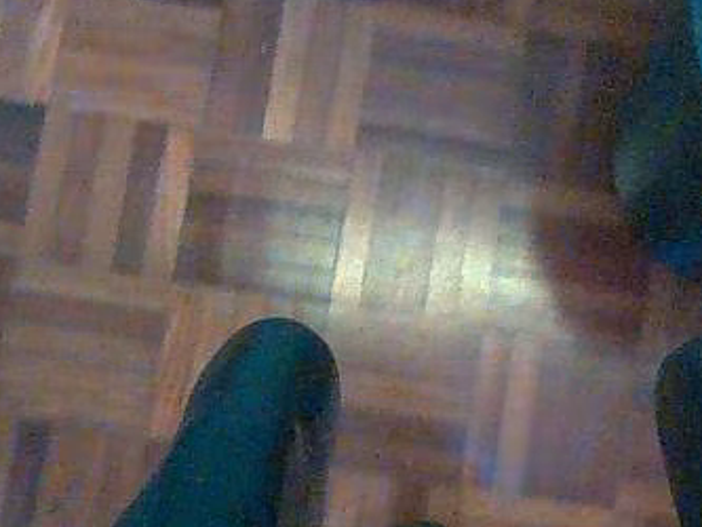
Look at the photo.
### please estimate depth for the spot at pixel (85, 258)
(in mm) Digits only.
704

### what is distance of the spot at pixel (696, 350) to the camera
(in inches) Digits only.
3.8

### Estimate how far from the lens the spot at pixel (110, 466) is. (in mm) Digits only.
679

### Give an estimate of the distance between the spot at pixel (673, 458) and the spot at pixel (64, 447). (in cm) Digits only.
65.1

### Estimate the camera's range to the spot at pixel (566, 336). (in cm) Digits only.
67.0

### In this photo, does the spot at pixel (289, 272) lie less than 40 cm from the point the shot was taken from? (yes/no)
No

